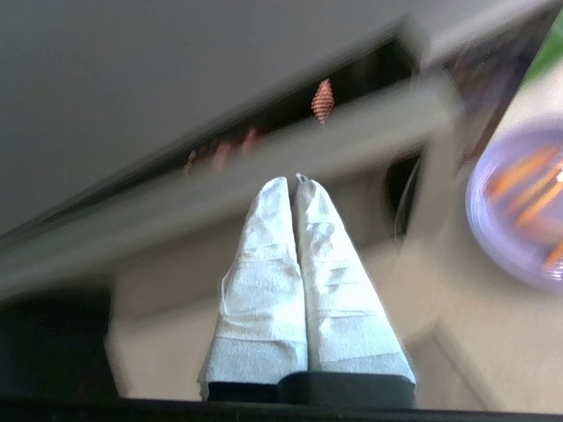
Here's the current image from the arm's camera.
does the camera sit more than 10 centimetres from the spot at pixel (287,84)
yes
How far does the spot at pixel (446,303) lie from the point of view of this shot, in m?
approximately 0.448 metres
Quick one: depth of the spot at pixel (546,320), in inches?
approximately 16.8 inches
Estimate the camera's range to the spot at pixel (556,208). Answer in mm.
approximately 457 millimetres
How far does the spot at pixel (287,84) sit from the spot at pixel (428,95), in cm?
approximately 8.3 centimetres
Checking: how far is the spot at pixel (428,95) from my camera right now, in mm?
approximately 222 millimetres
